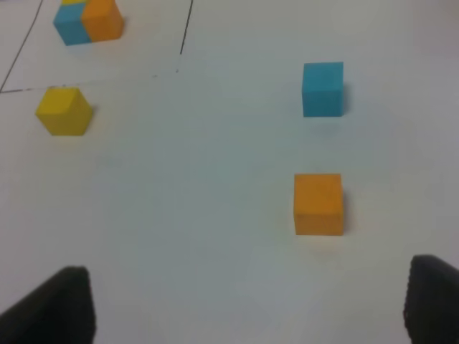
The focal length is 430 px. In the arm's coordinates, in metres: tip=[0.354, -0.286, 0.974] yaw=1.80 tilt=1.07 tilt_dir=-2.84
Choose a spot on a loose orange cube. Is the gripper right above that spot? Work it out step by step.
Loose orange cube: pixel (319, 204)
Going straight down, the gripper lands: below the image
Gap right in the image ≈ 0.044 m
Gap up in the image ≈ 0.153 m
Image right, in the arm's axes = (cos(yaw), sin(yaw)) = (cos(1.80), sin(1.80)) = (-0.227, 0.974)
Image up, in the arm's axes = (-sin(yaw), cos(yaw)) = (-0.974, -0.227)
Move = gap right × image right + gap up × image up = 0.044 × (-0.227, 0.974) + 0.153 × (-0.974, -0.227) = (-0.159, 0.008) m
Target = tip + move = (0.354, -0.286) + (-0.159, 0.008) = (0.195, -0.278) m
Length of the move = √((-0.159)² + 0.008²) = 0.159 m
Lined up (within 0.02 m)? 0.159 ≥ 0.02, so no
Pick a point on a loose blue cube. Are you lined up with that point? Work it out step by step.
Loose blue cube: pixel (323, 89)
Going straight down, the gripper lands: below the image
Gap right in the image ≈ 0.067 m
Gap up in the image ≈ 0.285 m
Image right, in the arm's axes = (cos(yaw), sin(yaw)) = (cos(1.80), sin(1.80)) = (-0.227, 0.974)
Image up, in the arm's axes = (-sin(yaw), cos(yaw)) = (-0.974, -0.227)
Move = gap right × image right + gap up × image up = 0.067 × (-0.227, 0.974) + 0.285 × (-0.974, -0.227) = (-0.293, 0.001) m
Target = tip + move = (0.354, -0.286) + (-0.293, 0.001) = (0.061, -0.285) m
Length of the move = √((-0.293)² + 0.001²) = 0.293 m
Lined up (within 0.02 m)? 0.293 ≥ 0.02, so no
